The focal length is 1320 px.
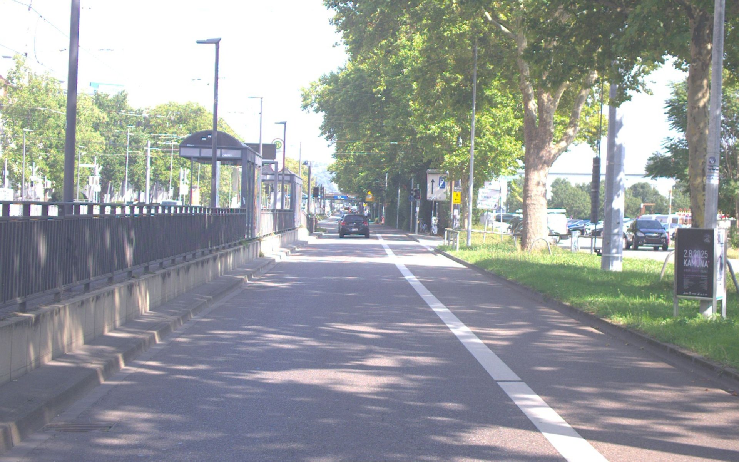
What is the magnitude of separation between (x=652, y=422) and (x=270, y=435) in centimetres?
283

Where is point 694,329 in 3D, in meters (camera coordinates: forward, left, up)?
(14.52, -3.61, -1.13)

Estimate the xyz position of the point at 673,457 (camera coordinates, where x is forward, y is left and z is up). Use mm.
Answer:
(8322, -1932, -1452)

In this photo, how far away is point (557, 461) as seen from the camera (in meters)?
8.16

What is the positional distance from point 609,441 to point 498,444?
0.79 m

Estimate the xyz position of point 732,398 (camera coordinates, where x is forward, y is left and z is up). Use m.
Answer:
(11.01, -3.05, -1.43)

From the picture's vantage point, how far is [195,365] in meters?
13.0

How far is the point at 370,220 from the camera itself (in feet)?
252

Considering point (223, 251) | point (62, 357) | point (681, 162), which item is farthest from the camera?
point (681, 162)

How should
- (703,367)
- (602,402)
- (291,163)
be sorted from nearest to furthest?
(602,402) < (703,367) < (291,163)

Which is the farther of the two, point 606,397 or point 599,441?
point 606,397

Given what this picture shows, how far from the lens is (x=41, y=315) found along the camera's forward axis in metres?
11.1

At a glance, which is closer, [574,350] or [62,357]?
[62,357]

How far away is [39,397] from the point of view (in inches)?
382

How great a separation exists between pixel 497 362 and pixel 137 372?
3640mm

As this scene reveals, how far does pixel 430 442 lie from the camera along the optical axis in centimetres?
866

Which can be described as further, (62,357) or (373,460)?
(62,357)

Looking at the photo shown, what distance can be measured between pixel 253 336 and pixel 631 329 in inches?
179

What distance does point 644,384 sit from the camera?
11.8 metres

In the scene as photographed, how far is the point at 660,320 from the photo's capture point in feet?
53.6

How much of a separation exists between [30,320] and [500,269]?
22085 mm

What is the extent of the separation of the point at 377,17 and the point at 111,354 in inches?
1306

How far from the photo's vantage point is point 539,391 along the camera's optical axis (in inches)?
442
